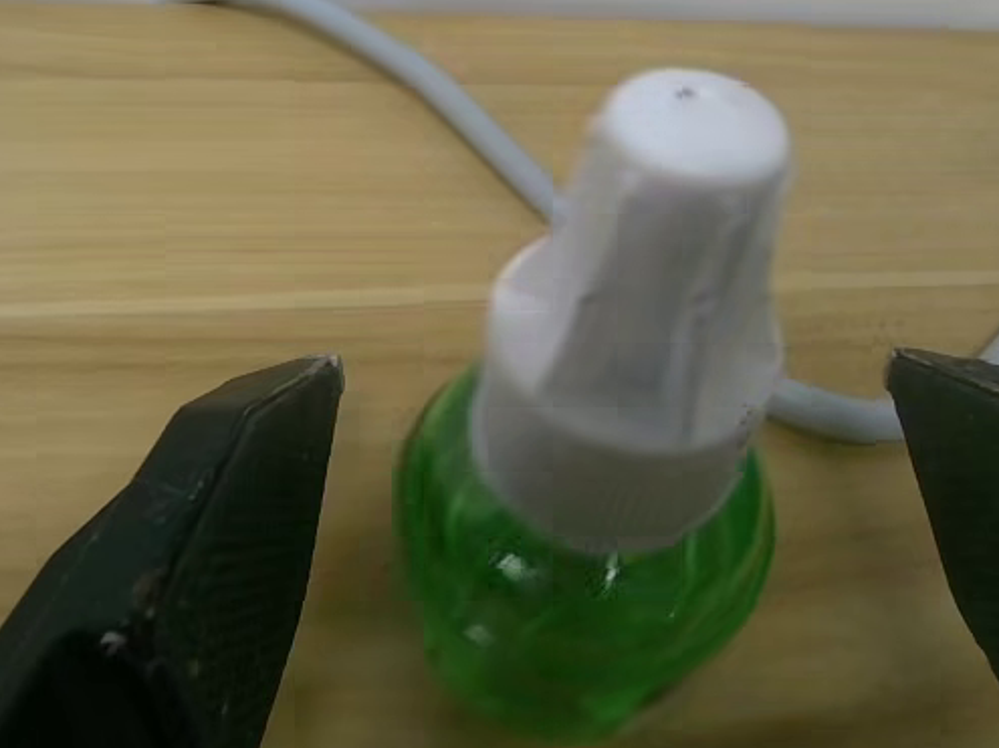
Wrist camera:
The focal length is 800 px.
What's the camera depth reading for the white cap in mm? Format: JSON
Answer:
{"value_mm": 61}
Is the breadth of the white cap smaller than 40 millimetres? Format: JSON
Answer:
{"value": true}
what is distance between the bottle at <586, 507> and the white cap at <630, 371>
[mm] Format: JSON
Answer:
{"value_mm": 17}
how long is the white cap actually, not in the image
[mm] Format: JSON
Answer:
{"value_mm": 43}
